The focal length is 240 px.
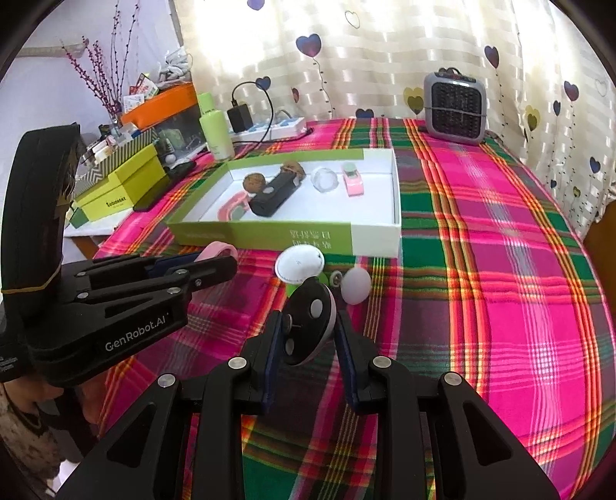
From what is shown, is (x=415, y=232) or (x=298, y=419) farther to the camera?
(x=415, y=232)

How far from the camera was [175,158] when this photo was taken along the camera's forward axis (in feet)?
1.903

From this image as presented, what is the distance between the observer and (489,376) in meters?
0.102

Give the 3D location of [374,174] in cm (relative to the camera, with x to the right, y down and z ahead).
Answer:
(8.5, -10.6, 27.7)

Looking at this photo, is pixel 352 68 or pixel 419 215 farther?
pixel 352 68

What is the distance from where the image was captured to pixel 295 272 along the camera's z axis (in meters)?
0.155

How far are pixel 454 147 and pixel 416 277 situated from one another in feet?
1.012

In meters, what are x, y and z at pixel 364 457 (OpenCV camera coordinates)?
(0.031, 0.109, 0.092)

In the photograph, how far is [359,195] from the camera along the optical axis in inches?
9.91

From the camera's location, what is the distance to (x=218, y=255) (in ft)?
0.527

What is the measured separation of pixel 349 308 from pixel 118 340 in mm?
142

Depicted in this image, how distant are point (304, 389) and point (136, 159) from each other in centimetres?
56.3

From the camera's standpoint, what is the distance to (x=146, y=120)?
0.475 meters

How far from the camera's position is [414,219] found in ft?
0.689

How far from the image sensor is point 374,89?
45.1cm

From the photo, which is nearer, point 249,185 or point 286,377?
point 286,377

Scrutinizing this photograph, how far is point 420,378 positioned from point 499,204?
252 millimetres

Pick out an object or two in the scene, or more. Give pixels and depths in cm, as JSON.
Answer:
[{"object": "box", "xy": [377, 235], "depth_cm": 17.0}]
